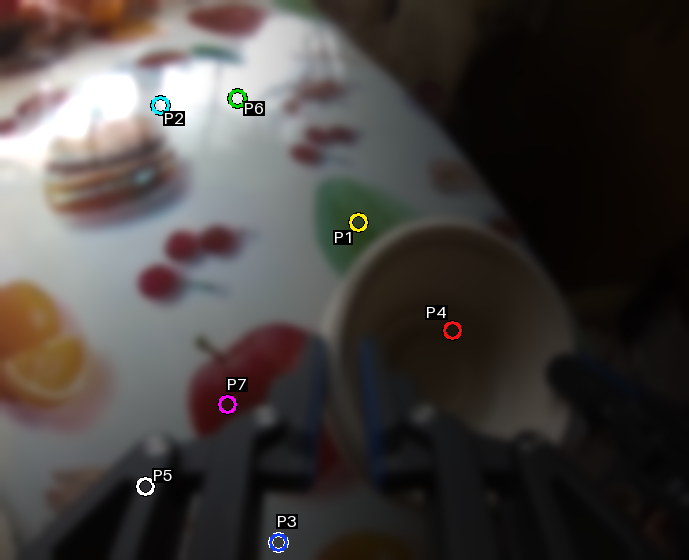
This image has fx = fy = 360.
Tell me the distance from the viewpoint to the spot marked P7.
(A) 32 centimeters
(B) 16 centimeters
B
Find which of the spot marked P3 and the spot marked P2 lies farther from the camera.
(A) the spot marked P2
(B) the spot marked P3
A
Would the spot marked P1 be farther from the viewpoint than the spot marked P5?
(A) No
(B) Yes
B
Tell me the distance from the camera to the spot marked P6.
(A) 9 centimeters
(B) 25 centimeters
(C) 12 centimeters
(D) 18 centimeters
B
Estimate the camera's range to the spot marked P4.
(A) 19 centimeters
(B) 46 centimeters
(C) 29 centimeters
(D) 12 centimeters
A
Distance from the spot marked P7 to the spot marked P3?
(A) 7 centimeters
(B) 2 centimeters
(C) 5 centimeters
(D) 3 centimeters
A
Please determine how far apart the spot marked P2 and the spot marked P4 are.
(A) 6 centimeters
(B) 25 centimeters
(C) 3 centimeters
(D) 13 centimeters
B
